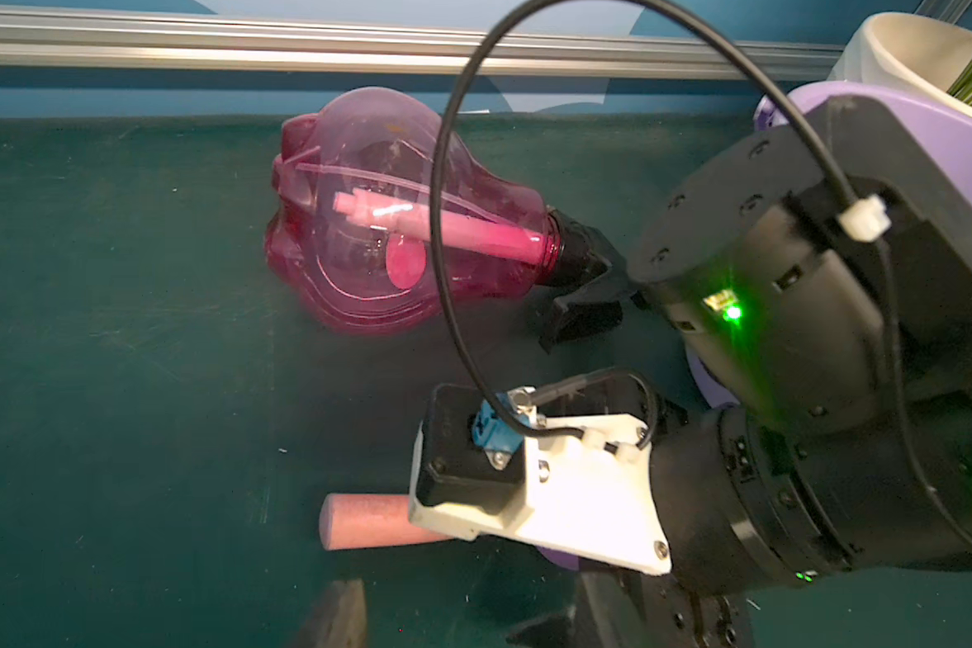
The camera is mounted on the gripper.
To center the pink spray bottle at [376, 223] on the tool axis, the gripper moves 5.2 centimetres to the left and 2.5 centimetres down.
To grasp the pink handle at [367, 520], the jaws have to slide left.
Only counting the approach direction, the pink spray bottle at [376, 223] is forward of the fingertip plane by 21.7 centimetres.
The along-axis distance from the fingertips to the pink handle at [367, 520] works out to 12.6 centimetres.
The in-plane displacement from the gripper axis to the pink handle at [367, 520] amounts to 5.0 centimetres to the left and 13.1 centimetres down.
